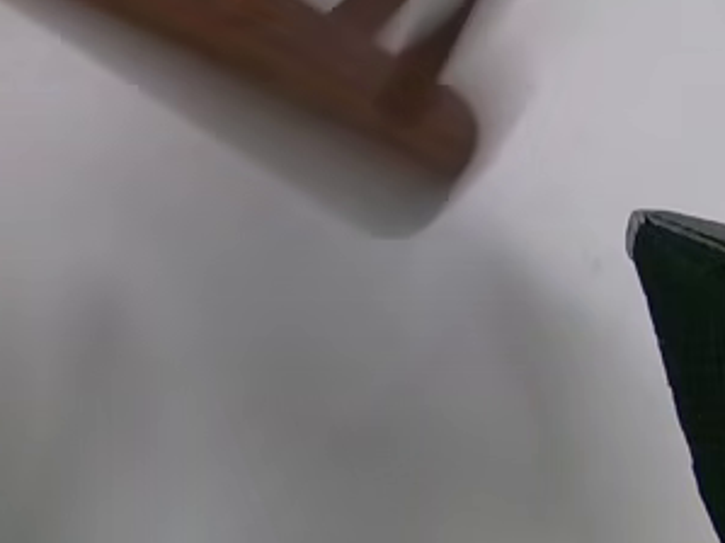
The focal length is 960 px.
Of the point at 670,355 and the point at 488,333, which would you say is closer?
the point at 670,355

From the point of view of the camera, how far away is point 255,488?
0.449ft

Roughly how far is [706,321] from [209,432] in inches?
2.83

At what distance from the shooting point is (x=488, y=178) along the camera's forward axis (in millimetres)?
179

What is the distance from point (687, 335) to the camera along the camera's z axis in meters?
0.099

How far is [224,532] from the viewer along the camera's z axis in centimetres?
13.2

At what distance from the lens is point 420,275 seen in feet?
0.541

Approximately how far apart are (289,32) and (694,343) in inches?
3.94

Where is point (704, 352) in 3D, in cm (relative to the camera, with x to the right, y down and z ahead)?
(3.1, 0.7, 9.6)

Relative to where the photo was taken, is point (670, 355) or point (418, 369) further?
point (418, 369)

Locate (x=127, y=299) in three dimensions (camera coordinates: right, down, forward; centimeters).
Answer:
(-3.7, 0.4, 14.8)

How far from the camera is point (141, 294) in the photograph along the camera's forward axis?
0.150m

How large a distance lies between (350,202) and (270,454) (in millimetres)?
51

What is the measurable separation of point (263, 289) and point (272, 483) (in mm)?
33

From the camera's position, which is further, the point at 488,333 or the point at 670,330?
the point at 488,333

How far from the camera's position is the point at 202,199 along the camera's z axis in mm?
165

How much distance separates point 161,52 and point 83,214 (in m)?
0.042

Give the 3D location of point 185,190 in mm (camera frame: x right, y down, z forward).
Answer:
(-31, -14, 165)

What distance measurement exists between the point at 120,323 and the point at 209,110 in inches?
1.98

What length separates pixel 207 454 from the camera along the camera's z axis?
13.7 centimetres

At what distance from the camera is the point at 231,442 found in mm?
139
